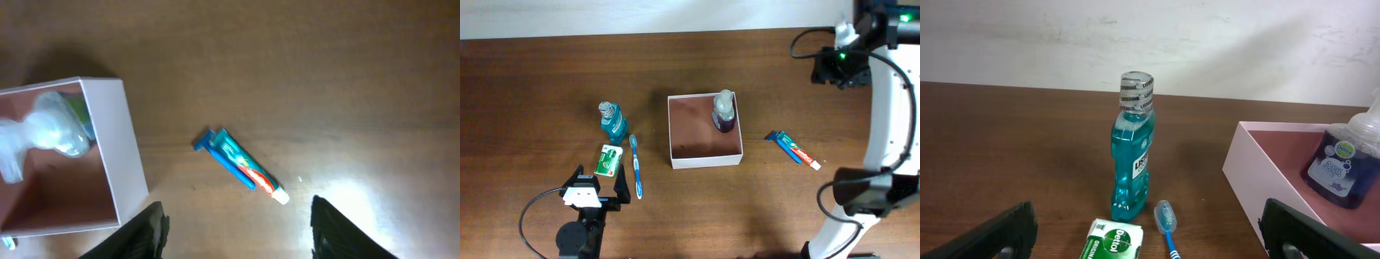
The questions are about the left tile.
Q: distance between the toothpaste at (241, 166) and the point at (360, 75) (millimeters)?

about 216 mm

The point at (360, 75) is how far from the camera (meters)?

about 0.331 m

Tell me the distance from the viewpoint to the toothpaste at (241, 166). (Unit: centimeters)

about 35.6 cm

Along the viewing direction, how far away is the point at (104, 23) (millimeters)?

about 344 mm

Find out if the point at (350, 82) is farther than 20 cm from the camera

yes

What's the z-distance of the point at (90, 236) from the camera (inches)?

about 16.6 in

